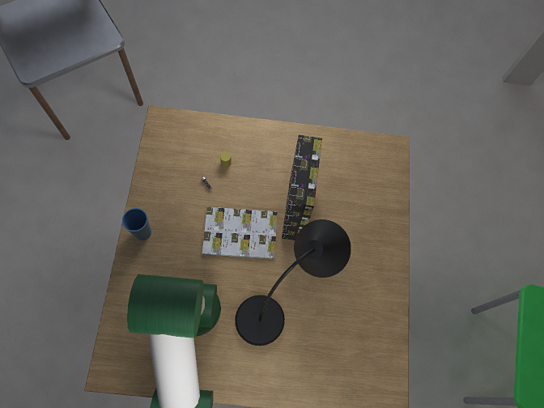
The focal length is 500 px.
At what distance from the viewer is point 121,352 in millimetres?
1314

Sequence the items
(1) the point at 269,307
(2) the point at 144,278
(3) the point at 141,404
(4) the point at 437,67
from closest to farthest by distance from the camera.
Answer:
(2) the point at 144,278
(1) the point at 269,307
(3) the point at 141,404
(4) the point at 437,67

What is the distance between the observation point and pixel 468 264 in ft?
7.458

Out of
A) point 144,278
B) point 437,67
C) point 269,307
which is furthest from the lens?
point 437,67

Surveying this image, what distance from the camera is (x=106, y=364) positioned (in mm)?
1302

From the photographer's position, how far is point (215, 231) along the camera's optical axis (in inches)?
56.38

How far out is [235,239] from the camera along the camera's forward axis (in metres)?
1.426

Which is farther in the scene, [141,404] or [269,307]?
[141,404]

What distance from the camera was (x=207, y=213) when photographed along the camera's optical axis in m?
1.450

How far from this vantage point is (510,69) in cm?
256.9

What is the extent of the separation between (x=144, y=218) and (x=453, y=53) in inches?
81.36

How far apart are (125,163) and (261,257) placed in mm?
1211

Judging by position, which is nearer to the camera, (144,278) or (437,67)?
(144,278)

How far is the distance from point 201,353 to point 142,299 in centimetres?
48.7

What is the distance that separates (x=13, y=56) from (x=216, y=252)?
4.219ft

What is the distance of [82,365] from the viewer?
80.66 inches

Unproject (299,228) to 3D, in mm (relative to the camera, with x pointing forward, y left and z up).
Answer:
(1340, -73, -67)

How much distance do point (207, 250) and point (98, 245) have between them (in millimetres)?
1008

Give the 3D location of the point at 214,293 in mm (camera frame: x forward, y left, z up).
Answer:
(1263, 144, -226)

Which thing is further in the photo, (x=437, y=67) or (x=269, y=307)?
(x=437, y=67)

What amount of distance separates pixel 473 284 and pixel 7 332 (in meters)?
2.013

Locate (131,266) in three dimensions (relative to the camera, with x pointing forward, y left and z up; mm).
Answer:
(1396, 389, -174)

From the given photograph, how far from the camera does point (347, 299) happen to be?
4.554 feet
